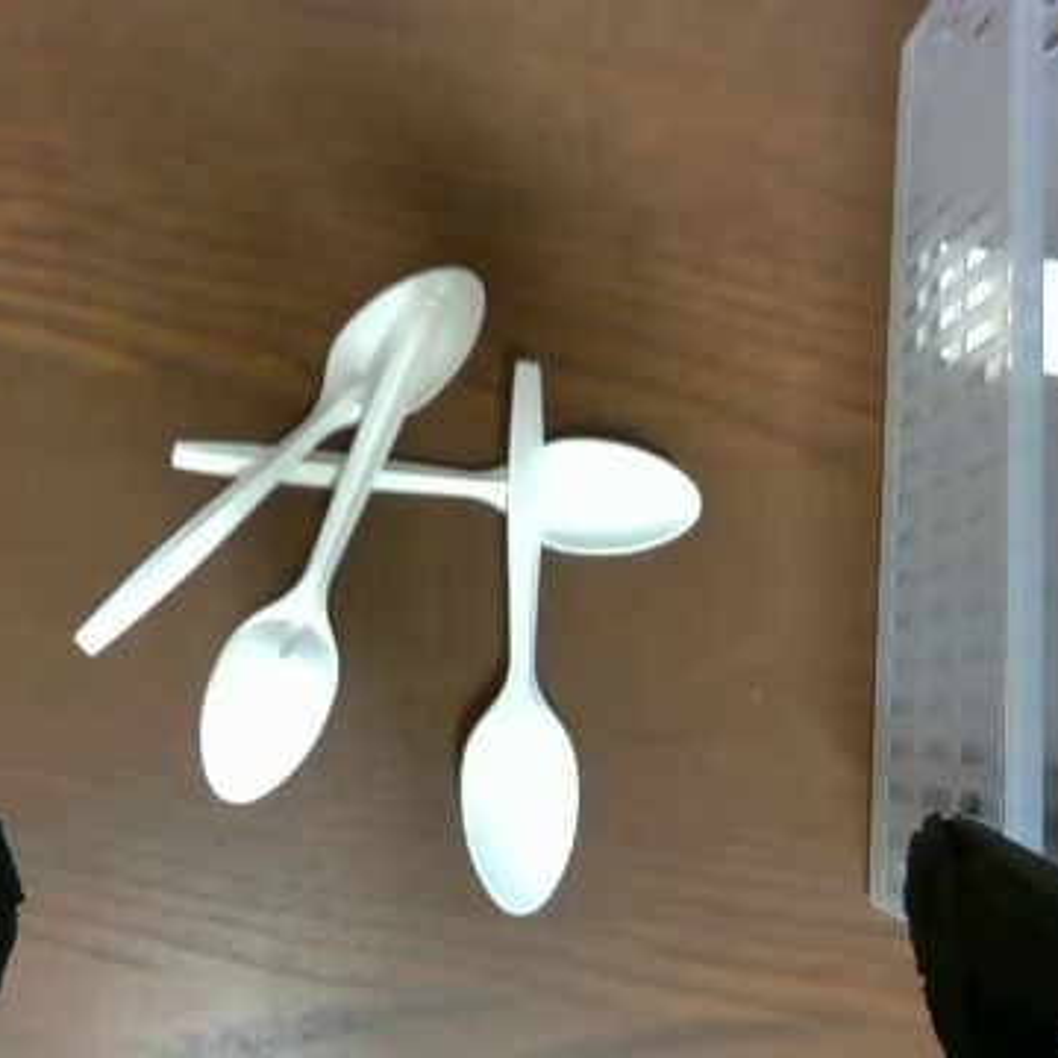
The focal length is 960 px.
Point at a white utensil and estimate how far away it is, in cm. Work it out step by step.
Pixel: (357, 362)
Edge pixels: (95, 654), (471, 278)
Apparent span = sqrt((471 - 95)^2 + (654 - 278)^2) = 532 px
Actual span ≈ 16.7 cm
Depth = focal length * actual span / apparent span = 960 * 16.7 / 532 = 30.1 cm
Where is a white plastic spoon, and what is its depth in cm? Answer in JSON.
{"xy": [277, 665], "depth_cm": 28.6}
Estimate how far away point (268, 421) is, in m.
0.312
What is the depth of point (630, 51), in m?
0.352
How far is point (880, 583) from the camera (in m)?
0.322
